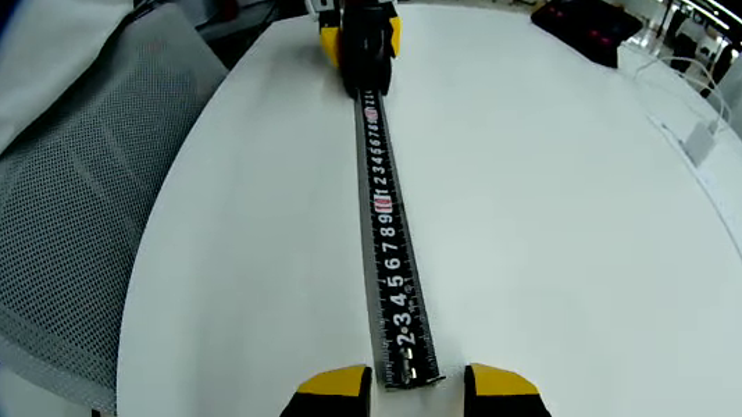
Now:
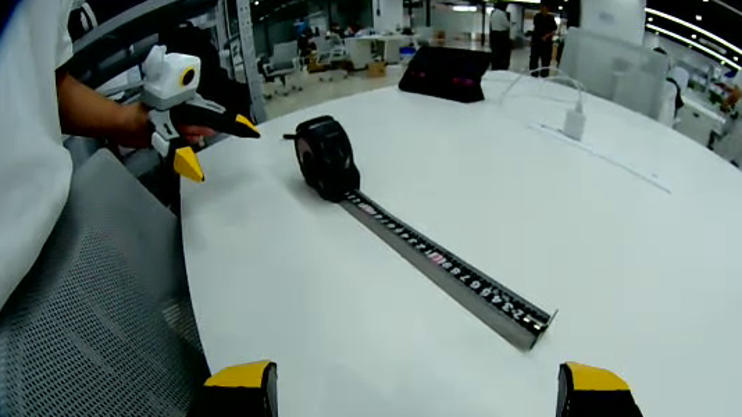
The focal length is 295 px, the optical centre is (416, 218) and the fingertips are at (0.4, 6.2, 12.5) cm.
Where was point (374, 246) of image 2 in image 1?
[346, 162]
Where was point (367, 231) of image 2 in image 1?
[353, 141]
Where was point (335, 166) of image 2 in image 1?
[369, 53]
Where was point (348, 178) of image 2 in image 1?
[375, 73]
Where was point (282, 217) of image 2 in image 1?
[298, 99]
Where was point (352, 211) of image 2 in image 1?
[356, 113]
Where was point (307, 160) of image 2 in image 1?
[341, 40]
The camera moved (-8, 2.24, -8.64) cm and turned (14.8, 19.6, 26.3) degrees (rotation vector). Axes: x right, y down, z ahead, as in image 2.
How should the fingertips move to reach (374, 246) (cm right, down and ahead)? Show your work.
Same point in image 1: (346, 162)
Lens distortion: small
Corrected for the turn = (346, 162) rotated by (-14.8, -19.6, -26.3) degrees = (225, 303)
Shift in x = 225 - 374 = -149 px
Pixels from centre = 225 - 416 = -191 px
Depth = (focal length * move right - pixels from centre * move ahead) / shift = (295 * (-8) - (-191) * (-8.64)) / (-149) = (-2360 - 1650.24) / (-149) = -4010.24 / (-149) = 26.9 cm
Right of the camera = (x - centre x) * depth / focal length = (374 - 416) * 26.9 / 295 = -3.8 cm
Down from the camera = (y - centre y) * depth / focal length = (246 - 218) * 26.9 / 295 = 2.6 cm
From the fingertips = (right, down, depth) - fingertips = (-3.8, 2.6, 26.9) - (0.4, 6.2, 12.5) = (-4.2, -3.6, 14.4) cm
Would the fingertips close on that exact spot? no
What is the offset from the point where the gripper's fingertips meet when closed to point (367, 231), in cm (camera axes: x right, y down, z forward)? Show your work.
Same point in image 1: (353, 141)
Lens distortion: small
Corrected for the turn = (353, 141) rotated by (-14.8, -19.6, -26.3) degrees = (225, 277)
Shift in x = 225 - 367 = -142 px
Pixels from centre = 225 - 416 = -191 px
Depth = (focal length * move right - pixels from centre * move ahead) / shift = (295 * (-8) - (-191) * (-8.64)) / (-142) = (-2360 - 1650.24) / (-142) = -4010.24 / (-142) = 28.2 cm
Right of the camera = (x - centre x) * depth / focal length = (367 - 416) * 28.2 / 295 = -4.7 cm
Down from the camera = (y - centre y) * depth / focal length = (231 - 218) * 28.2 / 295 = 1.2 cm
From the fingertips = (right, down, depth) - fingertips = (-4.7, 1.2, 28.2) - (0.4, 6.2, 12.5) = (-5.1, -5.0, 15.7) cm
Would the fingertips close on that exact spot? no
